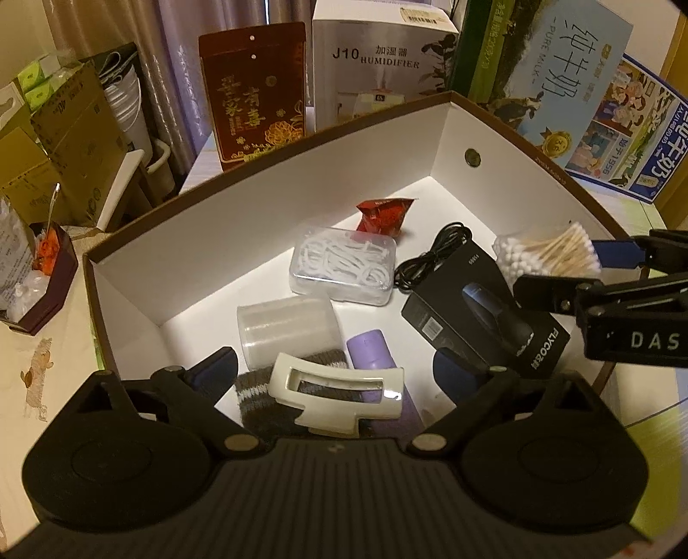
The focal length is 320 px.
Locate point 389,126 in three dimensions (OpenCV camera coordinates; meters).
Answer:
(0.045, -0.124, 0.250)

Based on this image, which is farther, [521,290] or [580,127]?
[580,127]

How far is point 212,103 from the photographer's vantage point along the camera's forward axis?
28.0 cm

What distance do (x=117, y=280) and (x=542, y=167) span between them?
0.348 m

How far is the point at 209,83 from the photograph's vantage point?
0.852 feet

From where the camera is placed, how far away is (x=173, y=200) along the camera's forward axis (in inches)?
7.02

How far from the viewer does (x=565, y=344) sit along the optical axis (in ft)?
0.678

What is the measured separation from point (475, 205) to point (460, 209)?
0.018 m

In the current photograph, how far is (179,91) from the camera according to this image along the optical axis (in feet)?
3.504

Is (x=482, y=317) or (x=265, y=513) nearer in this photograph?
(x=265, y=513)

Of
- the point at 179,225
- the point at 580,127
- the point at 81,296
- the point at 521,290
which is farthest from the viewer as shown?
the point at 81,296

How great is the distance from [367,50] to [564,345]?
1.000 ft

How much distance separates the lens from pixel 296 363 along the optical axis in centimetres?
20.3

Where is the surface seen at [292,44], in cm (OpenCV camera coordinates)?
(-4.2, -22.0, 24.9)

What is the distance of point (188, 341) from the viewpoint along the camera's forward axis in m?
0.252

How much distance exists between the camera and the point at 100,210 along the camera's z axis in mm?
771

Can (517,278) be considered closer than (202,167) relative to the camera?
Yes

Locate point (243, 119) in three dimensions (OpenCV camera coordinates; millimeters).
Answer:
(-100, -165, 306)

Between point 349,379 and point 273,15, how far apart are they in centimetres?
119.3

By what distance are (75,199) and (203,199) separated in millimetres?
786

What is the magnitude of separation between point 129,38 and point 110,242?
4.370 ft

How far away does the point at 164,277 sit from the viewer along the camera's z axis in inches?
8.63

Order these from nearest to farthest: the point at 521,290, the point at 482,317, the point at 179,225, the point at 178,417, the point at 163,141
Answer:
1. the point at 178,417
2. the point at 521,290
3. the point at 179,225
4. the point at 482,317
5. the point at 163,141
